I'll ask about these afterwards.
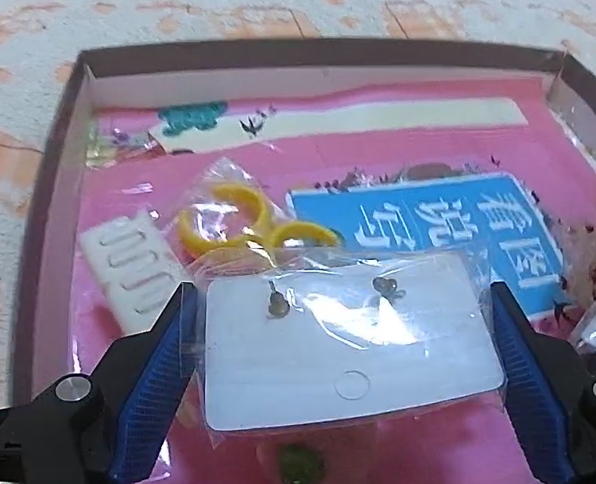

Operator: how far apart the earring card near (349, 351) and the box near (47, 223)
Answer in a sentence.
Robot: The distance from the earring card near (349, 351) to the box near (47, 223) is 4.8 inches.
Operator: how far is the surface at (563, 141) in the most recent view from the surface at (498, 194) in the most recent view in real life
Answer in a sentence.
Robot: The real-world distance between the surface at (498, 194) in the most recent view and the surface at (563, 141) in the most recent view is approximately 3.3 inches.
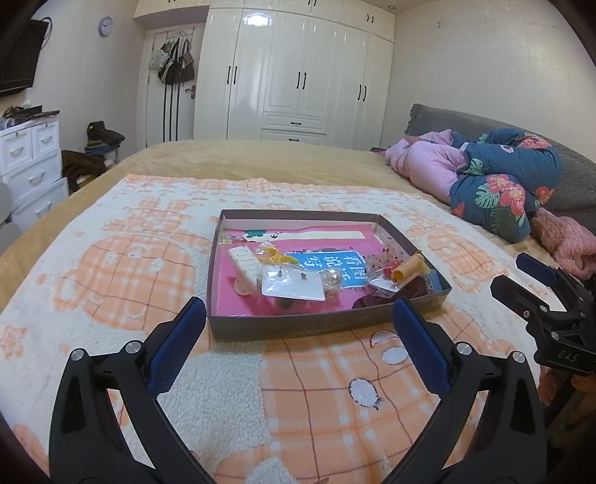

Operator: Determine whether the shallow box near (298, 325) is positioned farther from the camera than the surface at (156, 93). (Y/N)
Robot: N
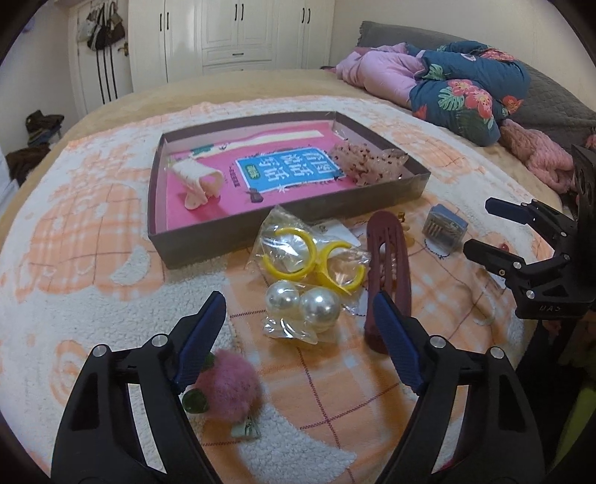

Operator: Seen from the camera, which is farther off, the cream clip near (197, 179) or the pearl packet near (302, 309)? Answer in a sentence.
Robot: Of the cream clip near (197, 179) and the pearl packet near (302, 309), the one sitting further away is the cream clip.
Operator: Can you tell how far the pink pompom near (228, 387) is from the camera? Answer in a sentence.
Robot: The camera is separated from the pink pompom near (228, 387) by 3.3 inches.
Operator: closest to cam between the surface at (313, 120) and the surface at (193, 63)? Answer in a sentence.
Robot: Between the surface at (313, 120) and the surface at (193, 63), the one closer to the camera is the surface at (313, 120).
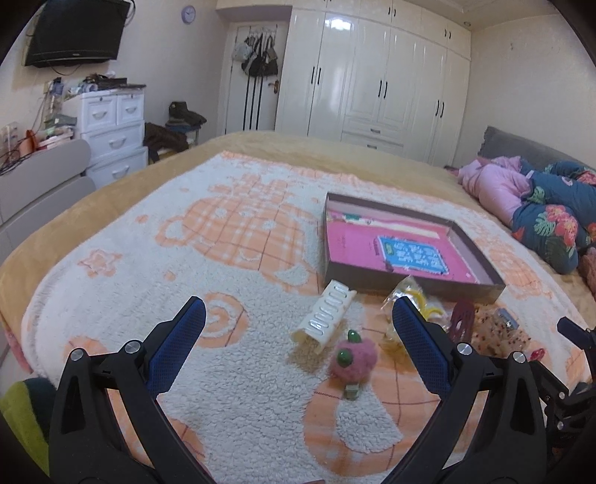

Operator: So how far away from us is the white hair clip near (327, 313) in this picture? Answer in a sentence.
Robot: The photo places the white hair clip near (327, 313) at a depth of 7.1 inches.
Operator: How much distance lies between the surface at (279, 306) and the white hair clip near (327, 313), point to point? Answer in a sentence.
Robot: In the real scene, the surface at (279, 306) and the white hair clip near (327, 313) are separated by 2.4 inches, point to point.
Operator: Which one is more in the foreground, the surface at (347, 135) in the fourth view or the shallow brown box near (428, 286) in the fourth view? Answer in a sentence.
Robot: Of the surface at (347, 135) in the fourth view and the shallow brown box near (428, 286) in the fourth view, the shallower in depth is the shallow brown box near (428, 286) in the fourth view.
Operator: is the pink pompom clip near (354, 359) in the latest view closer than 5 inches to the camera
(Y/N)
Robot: N
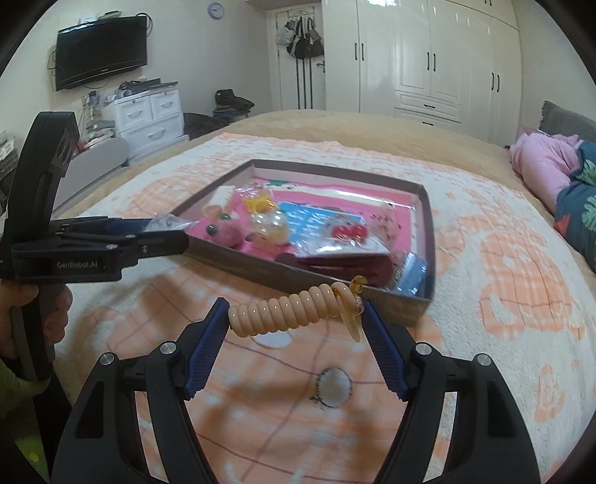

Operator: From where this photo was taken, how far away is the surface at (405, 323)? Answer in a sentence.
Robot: Relative to the camera, the surface at (405, 323) sits at a depth of 6.6 inches.
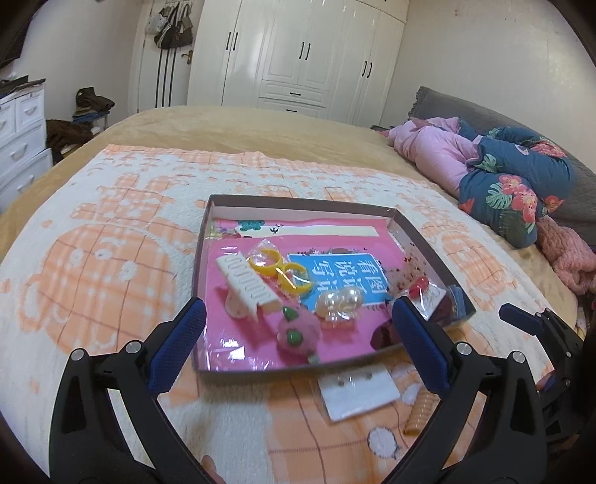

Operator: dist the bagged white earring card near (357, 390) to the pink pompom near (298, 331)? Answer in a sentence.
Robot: The straight-line distance between the bagged white earring card near (357, 390) and the pink pompom near (298, 331) is 2.8 inches.
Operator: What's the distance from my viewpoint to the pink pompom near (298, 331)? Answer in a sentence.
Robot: The pink pompom near (298, 331) has a depth from the camera of 6.5 inches.
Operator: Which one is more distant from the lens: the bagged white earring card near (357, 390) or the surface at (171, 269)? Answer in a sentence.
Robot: In this photo, of the bagged white earring card near (357, 390) and the surface at (171, 269), the more distant one is the surface at (171, 269).
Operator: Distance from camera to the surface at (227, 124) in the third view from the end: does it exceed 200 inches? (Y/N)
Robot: N
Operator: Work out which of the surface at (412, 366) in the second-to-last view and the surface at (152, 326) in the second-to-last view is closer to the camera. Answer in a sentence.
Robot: When the surface at (412, 366) in the second-to-last view and the surface at (152, 326) in the second-to-last view are compared by distance to the camera, the closer is the surface at (412, 366) in the second-to-last view.
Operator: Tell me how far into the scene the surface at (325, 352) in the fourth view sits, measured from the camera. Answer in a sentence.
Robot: The camera is separated from the surface at (325, 352) in the fourth view by 7.1 inches.
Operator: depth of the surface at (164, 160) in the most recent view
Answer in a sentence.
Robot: Along the camera's viewing axis, the surface at (164, 160) in the most recent view is 16.7 inches out.
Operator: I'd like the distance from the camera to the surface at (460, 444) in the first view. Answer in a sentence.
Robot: The estimated depth of the surface at (460, 444) in the first view from the camera is 6.1 inches.
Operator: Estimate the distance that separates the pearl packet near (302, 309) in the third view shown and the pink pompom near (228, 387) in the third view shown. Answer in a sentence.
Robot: From the pearl packet near (302, 309) in the third view shown to the pink pompom near (228, 387) in the third view shown it is 2.2 inches.
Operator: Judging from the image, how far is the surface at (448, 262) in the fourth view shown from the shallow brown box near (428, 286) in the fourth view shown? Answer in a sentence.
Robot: From the surface at (448, 262) in the fourth view shown to the shallow brown box near (428, 286) in the fourth view shown it is 5.7 inches.
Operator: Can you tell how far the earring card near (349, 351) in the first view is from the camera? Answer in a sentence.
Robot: The camera is separated from the earring card near (349, 351) in the first view by 4.1 inches.
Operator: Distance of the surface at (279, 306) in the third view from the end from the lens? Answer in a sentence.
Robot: The surface at (279, 306) in the third view from the end has a depth from the camera of 8.7 inches.
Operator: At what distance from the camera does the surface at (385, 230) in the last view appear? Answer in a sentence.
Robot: Along the camera's viewing axis, the surface at (385, 230) in the last view is 14.7 inches out.
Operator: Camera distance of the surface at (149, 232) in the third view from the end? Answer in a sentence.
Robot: The surface at (149, 232) in the third view from the end sits 11.4 inches from the camera.
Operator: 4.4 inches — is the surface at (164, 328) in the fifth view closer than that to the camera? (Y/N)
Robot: N
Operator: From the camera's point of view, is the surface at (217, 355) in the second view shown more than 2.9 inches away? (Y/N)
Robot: Y
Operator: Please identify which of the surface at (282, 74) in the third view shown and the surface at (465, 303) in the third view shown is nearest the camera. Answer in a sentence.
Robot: Between the surface at (282, 74) in the third view shown and the surface at (465, 303) in the third view shown, the one closer to the camera is the surface at (465, 303) in the third view shown.
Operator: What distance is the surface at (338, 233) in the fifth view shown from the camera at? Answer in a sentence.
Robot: From the look of it, the surface at (338, 233) in the fifth view shown is 7.9 inches from the camera.
